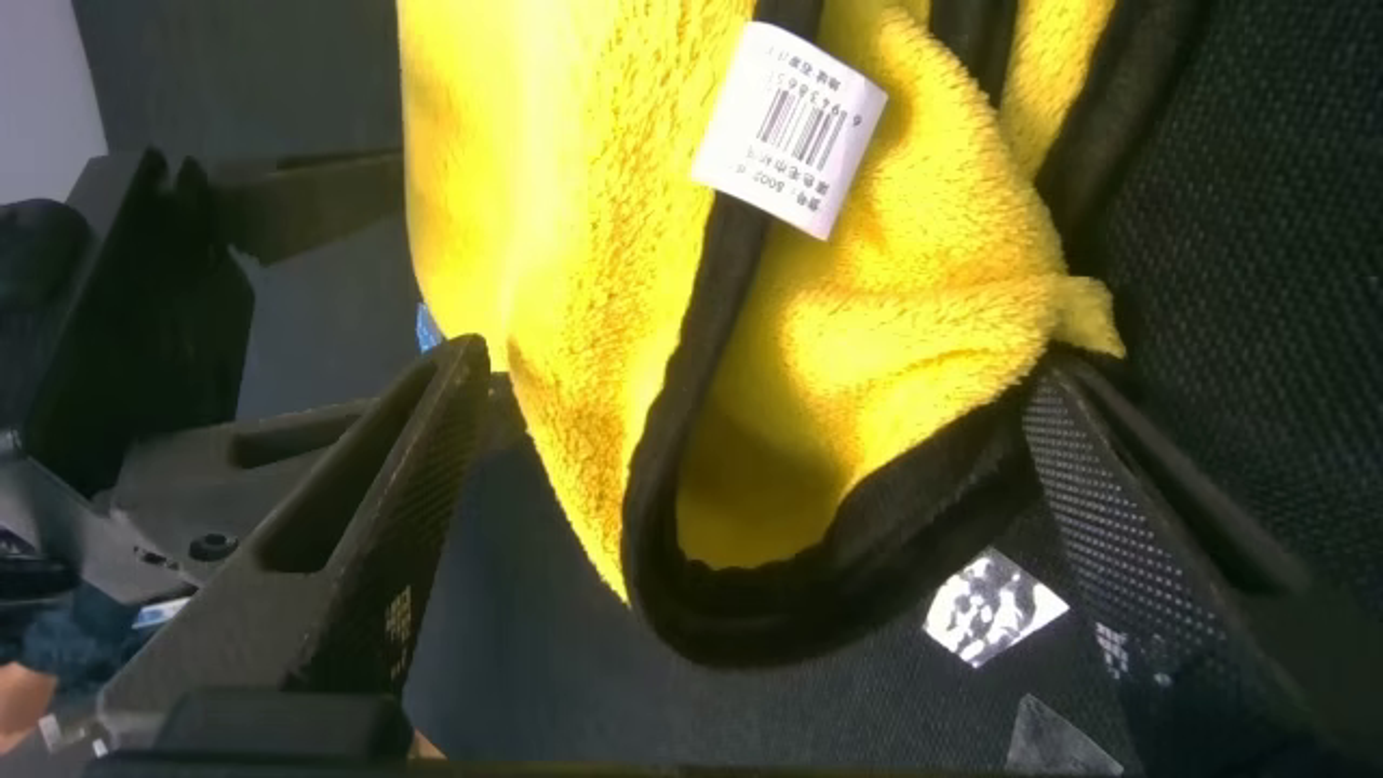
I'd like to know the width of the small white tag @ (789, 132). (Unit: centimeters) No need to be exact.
2 centimeters.
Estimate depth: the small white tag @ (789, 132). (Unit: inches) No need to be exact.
4 inches.
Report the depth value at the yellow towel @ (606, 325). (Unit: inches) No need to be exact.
4 inches.
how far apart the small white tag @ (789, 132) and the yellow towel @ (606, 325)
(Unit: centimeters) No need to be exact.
4 centimeters.
